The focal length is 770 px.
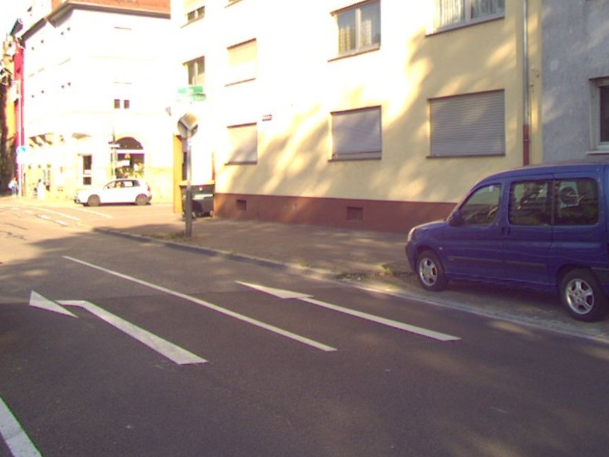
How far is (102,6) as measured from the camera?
45581 mm

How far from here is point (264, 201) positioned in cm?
2500

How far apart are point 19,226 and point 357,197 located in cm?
1399

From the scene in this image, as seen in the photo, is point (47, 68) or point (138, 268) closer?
point (138, 268)

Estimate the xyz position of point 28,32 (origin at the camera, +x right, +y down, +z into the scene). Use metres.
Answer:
(-19.07, -13.12, 52.25)

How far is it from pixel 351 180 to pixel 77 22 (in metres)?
30.7

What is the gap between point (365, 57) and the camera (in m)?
19.8

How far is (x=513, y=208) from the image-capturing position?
961 cm

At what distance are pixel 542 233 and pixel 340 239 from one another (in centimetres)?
997

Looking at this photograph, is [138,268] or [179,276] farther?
[138,268]

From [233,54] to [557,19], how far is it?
47.5 feet

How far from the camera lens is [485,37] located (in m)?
16.2

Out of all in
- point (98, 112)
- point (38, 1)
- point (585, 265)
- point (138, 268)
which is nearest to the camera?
point (585, 265)

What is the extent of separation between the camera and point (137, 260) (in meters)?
15.4

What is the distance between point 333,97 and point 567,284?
13.1 meters

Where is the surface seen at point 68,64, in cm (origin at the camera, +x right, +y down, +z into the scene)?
(-1445, -978, 4648)

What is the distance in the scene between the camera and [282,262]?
14400 mm

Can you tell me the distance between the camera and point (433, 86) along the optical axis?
57.7 feet

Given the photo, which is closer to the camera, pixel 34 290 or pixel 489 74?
pixel 34 290

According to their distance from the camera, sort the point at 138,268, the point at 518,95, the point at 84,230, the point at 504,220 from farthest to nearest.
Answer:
1. the point at 84,230
2. the point at 518,95
3. the point at 138,268
4. the point at 504,220

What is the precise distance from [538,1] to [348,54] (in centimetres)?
677

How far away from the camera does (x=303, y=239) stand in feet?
63.3

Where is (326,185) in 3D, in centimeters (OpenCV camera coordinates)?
(61, -118, 2172)
